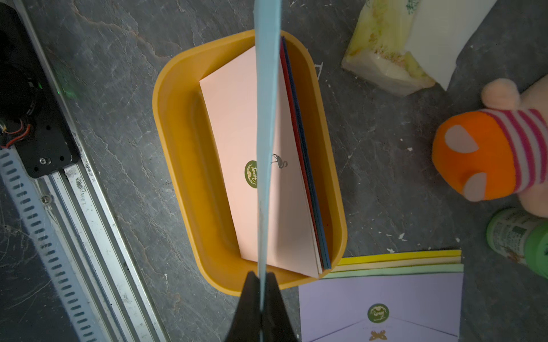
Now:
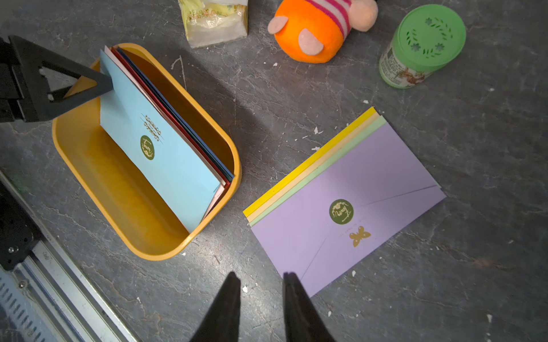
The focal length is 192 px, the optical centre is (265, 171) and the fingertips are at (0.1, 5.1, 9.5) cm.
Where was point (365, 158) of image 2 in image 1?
[426, 288]
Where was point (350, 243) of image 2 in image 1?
[368, 337]
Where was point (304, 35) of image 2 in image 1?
[478, 178]
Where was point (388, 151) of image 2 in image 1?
[446, 292]
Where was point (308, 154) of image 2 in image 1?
[381, 251]
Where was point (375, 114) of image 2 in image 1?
[458, 258]
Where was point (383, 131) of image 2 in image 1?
[455, 275]
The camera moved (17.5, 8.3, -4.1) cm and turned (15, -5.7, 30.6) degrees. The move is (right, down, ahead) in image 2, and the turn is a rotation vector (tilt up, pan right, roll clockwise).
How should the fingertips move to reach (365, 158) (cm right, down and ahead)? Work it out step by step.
Match in image 1: (426, 288)
Lens distortion: small
Corrected for the turn = (426, 288) rotated by (-15, 5.7, -30.6) degrees = (557, 244)
Disparity in x = 557 - 365 = 192 px
Pixels from centre = 557 - 265 = 292 px
Depth = (focal length * move right - pixels from centre * move ahead) / disparity = (192 * 17.5 - 292 * (-4.1)) / 192 = (3360 - (-1197.2)) / 192 = 4557.2 / 192 = 23.7 cm
Right of the camera = (x - centre x) * depth / focal length = (365 - 265) * 23.7 / 192 = 12.3 cm
Down from the camera = (y - centre y) * depth / focal length = (158 - 171) * 23.7 / 192 = -1.6 cm
From the fingertips = (right, down, depth) - fingertips = (12.3, -1.6, 23.7) - (0.1, 5.1, 9.5) = (12.2, -6.7, 14.2) cm
Between the fingers? no
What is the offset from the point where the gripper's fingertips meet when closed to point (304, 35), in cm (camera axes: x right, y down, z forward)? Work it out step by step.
Match in image 1: (478, 178)
Lens distortion: small
Corrected for the turn = (478, 178) rotated by (-15, 5.7, -30.6) degrees = (500, 104)
Disparity in x = 500 - 304 = 196 px
Pixels from centre = 500 - 265 = 235 px
Depth = (focal length * move right - pixels from centre * move ahead) / disparity = (192 * 17.5 - 235 * (-4.1)) / 196 = (3360 - (-963.5)) / 196 = 4323.5 / 196 = 22.1 cm
Right of the camera ~ 4.5 cm
Down from the camera ~ -14.7 cm
From the fingertips = (right, down, depth) - fingertips = (4.5, -14.7, 22.1) - (0.1, 5.1, 9.5) = (4.4, -19.8, 12.6) cm
Between the fingers? no
